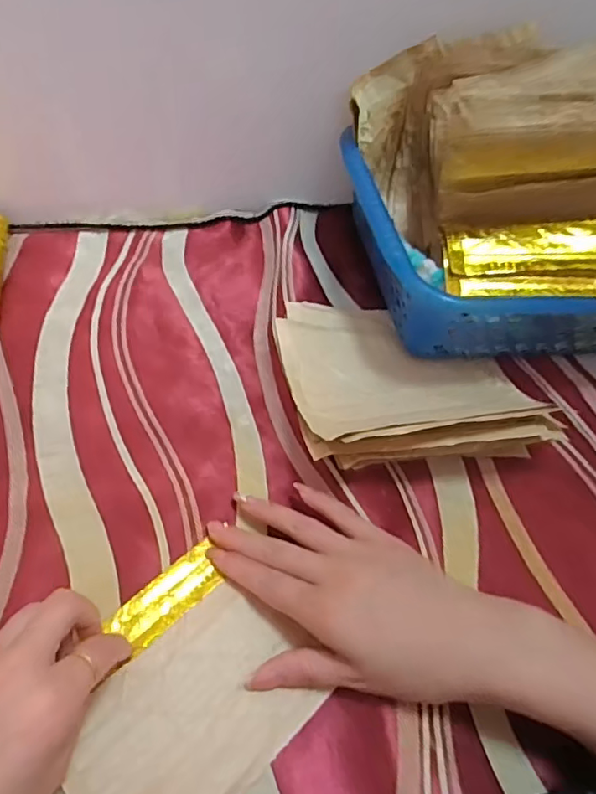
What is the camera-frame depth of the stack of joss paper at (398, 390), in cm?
39.8
